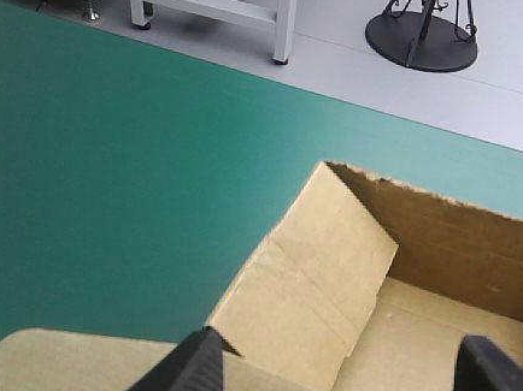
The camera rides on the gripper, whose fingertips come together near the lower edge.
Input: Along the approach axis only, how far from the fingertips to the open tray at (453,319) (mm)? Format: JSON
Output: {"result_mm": 344}
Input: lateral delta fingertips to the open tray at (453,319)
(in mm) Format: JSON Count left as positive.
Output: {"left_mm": -101}
